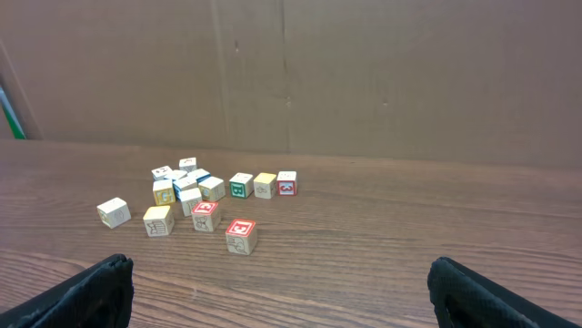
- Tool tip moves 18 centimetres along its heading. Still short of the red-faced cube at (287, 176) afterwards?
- Yes.
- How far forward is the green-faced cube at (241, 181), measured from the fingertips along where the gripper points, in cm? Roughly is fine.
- 36 centimetres.
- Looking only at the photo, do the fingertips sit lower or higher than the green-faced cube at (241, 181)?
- Lower.
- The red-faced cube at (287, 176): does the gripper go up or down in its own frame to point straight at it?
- Down.
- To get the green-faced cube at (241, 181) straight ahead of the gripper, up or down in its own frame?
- Down.
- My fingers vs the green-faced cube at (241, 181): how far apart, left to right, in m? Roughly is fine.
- Left: 0.08 metres.
